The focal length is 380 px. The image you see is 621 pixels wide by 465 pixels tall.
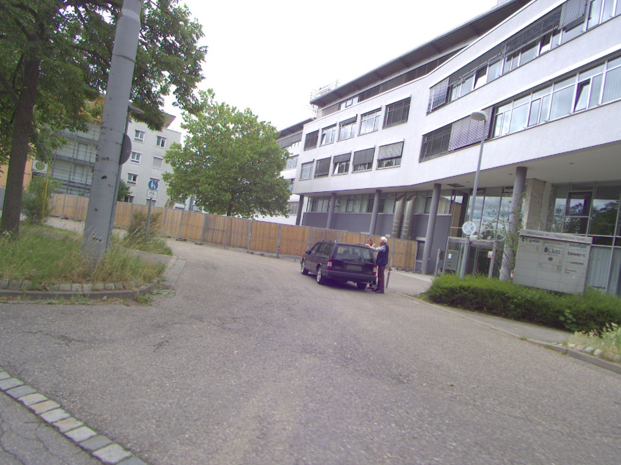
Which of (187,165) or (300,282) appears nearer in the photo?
(300,282)

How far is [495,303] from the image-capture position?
1076 centimetres

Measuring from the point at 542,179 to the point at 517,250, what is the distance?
12541mm

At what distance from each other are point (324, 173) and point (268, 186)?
7.85m

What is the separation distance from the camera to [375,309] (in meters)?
9.11

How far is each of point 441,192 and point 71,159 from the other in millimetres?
43587

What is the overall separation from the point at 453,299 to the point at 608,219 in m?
18.9

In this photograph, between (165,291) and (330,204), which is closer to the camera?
(165,291)

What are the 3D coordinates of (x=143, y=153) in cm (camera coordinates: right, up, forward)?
(-2151, 978, 5003)

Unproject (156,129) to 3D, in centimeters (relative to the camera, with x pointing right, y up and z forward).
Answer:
(-491, 317, 1239)

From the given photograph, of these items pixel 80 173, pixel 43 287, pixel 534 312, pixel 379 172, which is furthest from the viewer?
pixel 80 173

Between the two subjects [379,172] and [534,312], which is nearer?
[534,312]

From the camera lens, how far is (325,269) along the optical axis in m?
12.3

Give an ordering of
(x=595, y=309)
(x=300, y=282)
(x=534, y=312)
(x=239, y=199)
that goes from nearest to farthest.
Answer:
(x=595, y=309), (x=534, y=312), (x=300, y=282), (x=239, y=199)

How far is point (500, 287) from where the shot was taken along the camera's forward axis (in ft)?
35.7

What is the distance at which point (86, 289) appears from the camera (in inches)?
260

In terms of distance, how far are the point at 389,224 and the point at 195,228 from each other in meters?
16.4

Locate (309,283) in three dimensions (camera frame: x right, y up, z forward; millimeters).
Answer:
(-26, -1641, 12679)

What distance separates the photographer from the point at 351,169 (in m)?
37.1

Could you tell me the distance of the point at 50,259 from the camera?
7046mm

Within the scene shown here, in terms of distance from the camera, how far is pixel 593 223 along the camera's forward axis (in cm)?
2313

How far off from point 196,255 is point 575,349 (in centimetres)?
1470

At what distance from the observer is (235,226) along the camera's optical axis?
86.2ft
